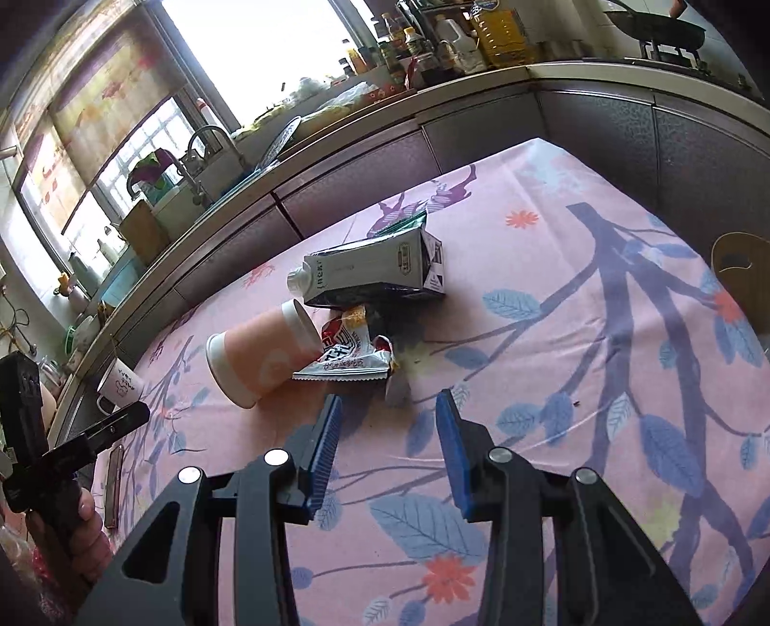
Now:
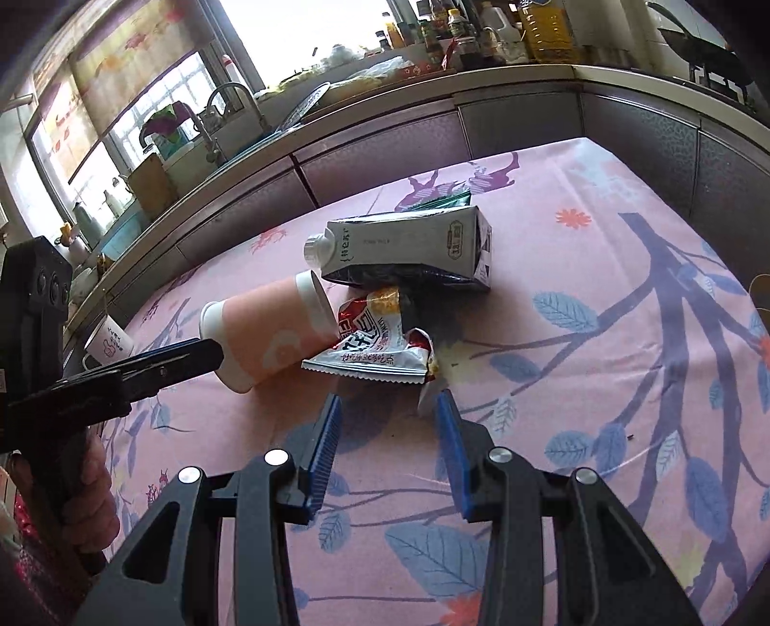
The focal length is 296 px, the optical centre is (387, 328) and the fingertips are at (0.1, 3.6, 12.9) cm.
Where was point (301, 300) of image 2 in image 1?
[286, 325]
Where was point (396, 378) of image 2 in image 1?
[365, 377]
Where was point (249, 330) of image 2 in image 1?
[247, 355]
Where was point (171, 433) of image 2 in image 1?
[188, 454]
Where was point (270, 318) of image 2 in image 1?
[263, 343]
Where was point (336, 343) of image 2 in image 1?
[320, 356]
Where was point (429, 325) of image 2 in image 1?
[395, 332]
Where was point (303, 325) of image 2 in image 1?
[291, 345]
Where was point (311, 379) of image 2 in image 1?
[303, 388]
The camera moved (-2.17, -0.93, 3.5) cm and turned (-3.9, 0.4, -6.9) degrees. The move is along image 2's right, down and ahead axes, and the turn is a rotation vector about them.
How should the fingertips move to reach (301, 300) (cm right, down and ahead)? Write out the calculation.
In image 1: (286, 325)
Lens distortion: too large to triangulate
Depth by eye ≈ 18.4 cm
Right of the camera ≈ -5.5 cm
Down from the camera ≈ -1.8 cm
From the fingertips = (right, down, depth) - fingertips = (-5.5, -1.8, 18.4) - (0.1, 3.6, 12.9) = (-5.6, -5.4, 5.5) cm
Between the fingers? no
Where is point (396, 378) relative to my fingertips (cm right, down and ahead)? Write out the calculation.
In image 1: (365, 377)
Lens distortion: small
With the camera's turn undone = (365, 377) rotated by (3.9, -0.4, 6.9) degrees = (359, 353)
Shift in x = 359 - 396 = -37 px
Pixels from centre = 359 - 387 = -28 px
Depth = (focal length · move right - pixels from centre · move ahead) / shift = (296 · (-2.17) - (-28) · 3.5) / (-37) = (-642.32 - (-98)) / (-37) = -544.32 / (-37) = 14.7 cm
Right of the camera = (x - centre x) · depth / focal length = (396 - 387) · 14.7 / 296 = 0.4 cm
Down from the camera = (y - centre y) · depth / focal length = (378 - 328) · 14.7 / 296 = 2.5 cm
From the fingertips = (right, down, depth) - fingertips = (0.4, 2.5, 14.7) - (0.1, 3.6, 12.9) = (0.3, -1.1, 1.8) cm
Between the fingers? no
